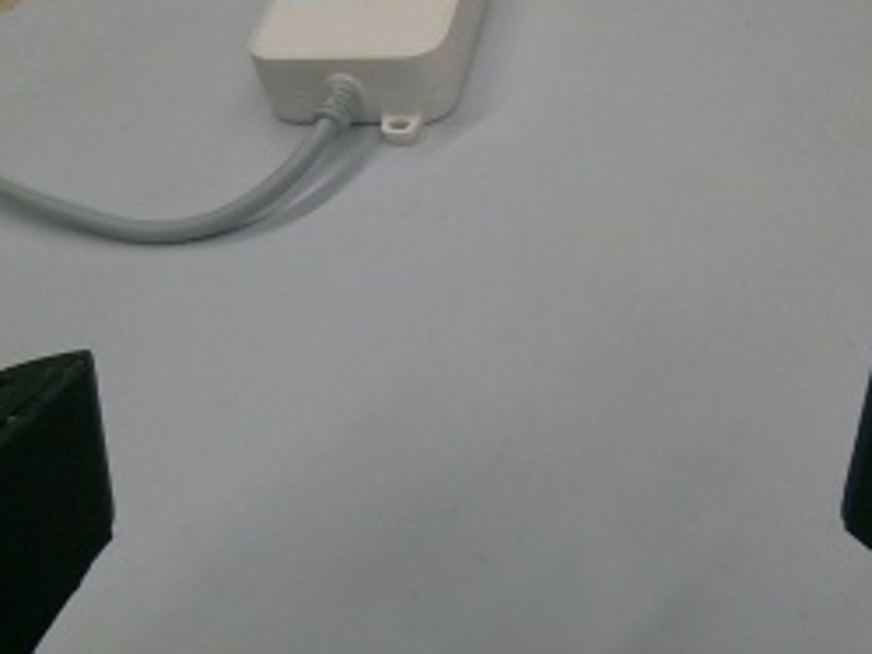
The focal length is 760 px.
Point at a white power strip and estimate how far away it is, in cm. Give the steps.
Position in the image: (376, 12)
Opposite edges: (269, 8), (471, 50)
Apparent span = √((471 - 269)² + (50 - 8)²) = 206 px
Real span ≈ 7.4 cm
Depth = focal length · real span / apparent span = 760 · 7.4 / 206 = 27.3 cm
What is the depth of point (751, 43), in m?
0.257
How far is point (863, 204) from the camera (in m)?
0.213
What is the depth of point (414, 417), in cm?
20.0
